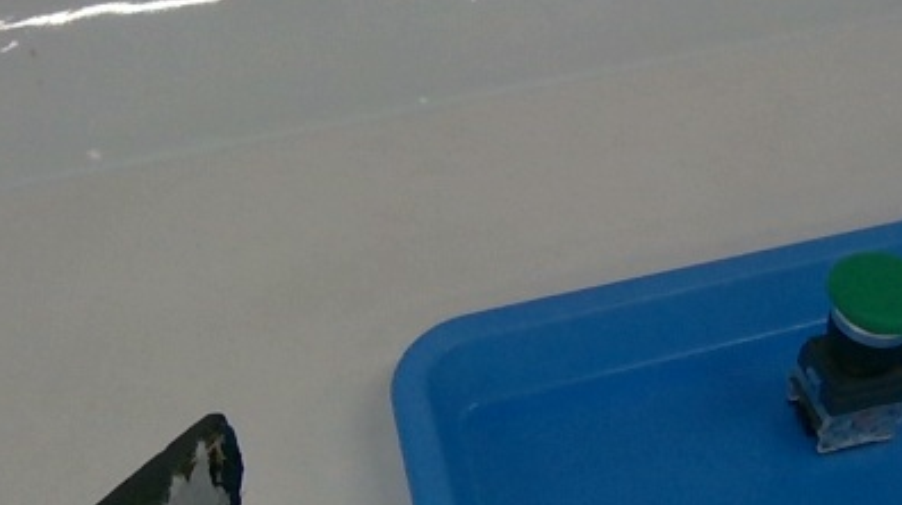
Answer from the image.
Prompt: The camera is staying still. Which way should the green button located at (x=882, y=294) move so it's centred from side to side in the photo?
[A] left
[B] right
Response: [A]

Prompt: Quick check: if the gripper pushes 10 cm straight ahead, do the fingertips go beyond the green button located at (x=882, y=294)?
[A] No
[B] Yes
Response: [A]

